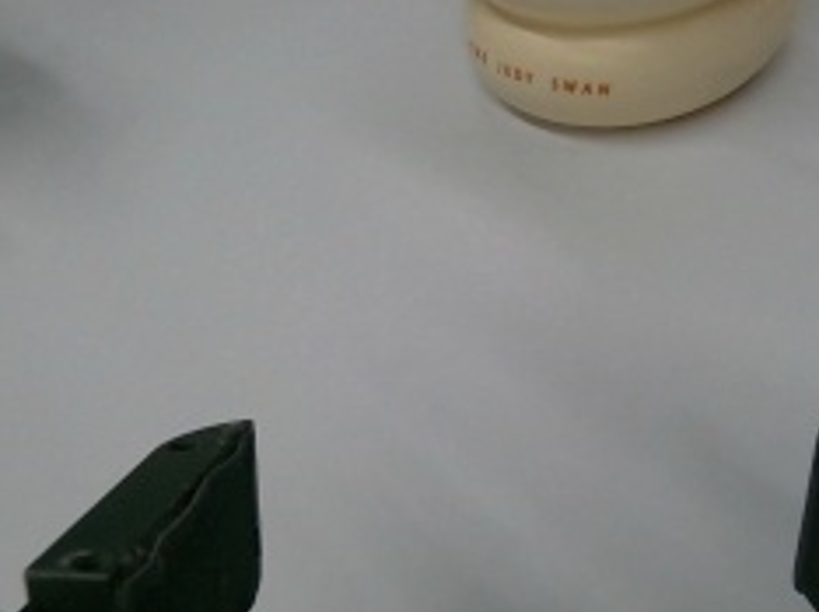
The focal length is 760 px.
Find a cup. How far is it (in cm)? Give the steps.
Position in the image: (624, 68)
Endpoints: (474, 59), (771, 59)
Size in pixels = 771 - 474 = 297 px
Real size ~ 8.7 cm
Distance from the camera = focal length * real size / size in pixels = 760 * 8.7 / 297 = 22.3 cm
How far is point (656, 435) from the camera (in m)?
0.168
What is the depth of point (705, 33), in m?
0.207
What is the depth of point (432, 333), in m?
0.198
